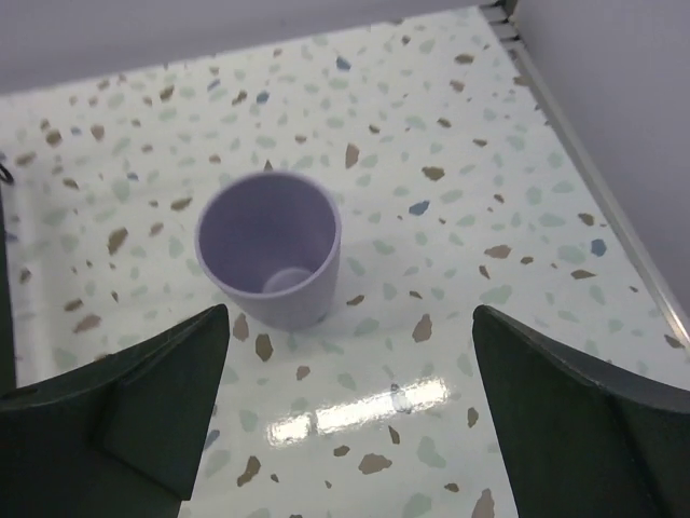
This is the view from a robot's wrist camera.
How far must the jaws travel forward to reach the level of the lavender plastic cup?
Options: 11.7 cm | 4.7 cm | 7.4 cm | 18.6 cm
11.7 cm
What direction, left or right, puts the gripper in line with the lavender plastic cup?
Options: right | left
left
